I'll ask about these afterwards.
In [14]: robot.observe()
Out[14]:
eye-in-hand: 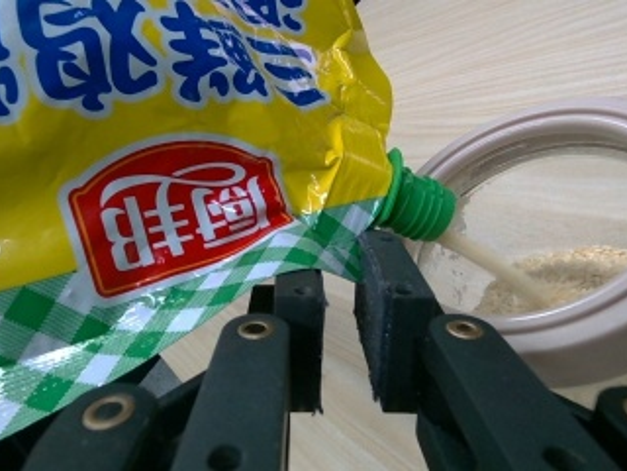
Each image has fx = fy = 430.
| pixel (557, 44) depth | 0.287 metres |
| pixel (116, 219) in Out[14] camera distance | 0.088 metres |
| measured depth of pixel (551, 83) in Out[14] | 0.265 metres |
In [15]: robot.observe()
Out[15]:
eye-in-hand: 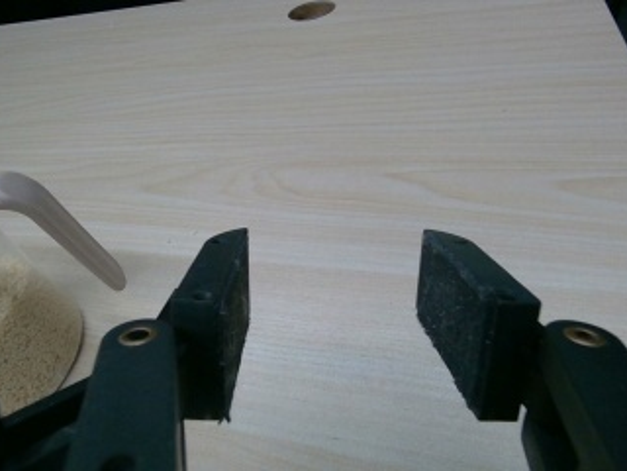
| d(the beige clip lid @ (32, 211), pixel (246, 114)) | 0.198 metres |
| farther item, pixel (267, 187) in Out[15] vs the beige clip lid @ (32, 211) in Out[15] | pixel (267, 187) in Out[15] |
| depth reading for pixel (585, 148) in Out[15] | 0.237 metres |
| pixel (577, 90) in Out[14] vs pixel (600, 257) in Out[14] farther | pixel (577, 90) in Out[14] |
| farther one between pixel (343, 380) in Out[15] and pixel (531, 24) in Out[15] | pixel (531, 24) in Out[15] |
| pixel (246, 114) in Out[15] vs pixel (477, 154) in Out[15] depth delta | 0.073 metres |
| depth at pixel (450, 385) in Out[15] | 0.163 metres |
